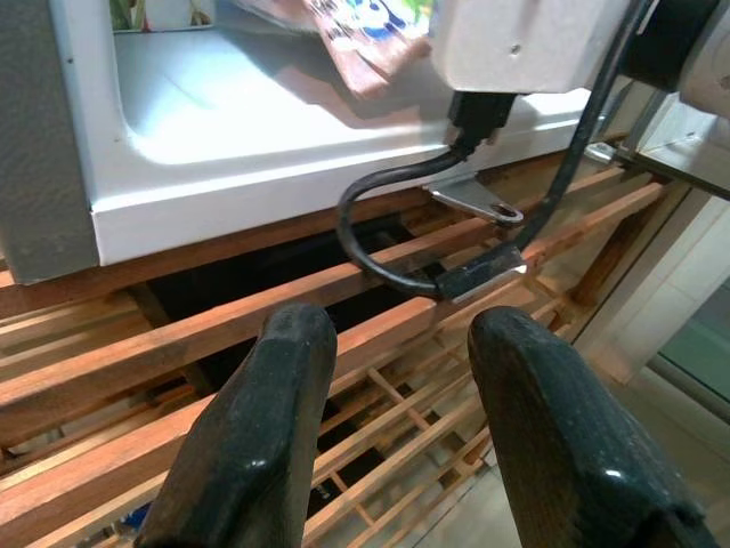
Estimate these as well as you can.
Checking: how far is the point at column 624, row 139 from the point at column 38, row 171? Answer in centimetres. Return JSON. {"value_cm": 34.9}
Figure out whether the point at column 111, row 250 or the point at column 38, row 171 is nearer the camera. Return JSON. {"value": "point at column 38, row 171"}
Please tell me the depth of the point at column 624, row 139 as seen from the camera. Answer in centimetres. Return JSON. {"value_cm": 32.9}
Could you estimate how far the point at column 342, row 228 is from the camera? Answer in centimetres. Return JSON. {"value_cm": 20.0}
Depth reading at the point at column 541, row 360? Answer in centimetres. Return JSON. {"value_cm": 7.1}
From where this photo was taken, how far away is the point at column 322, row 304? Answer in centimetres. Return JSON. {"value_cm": 19.3}
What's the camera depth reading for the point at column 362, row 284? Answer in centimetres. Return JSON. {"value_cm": 20.2}
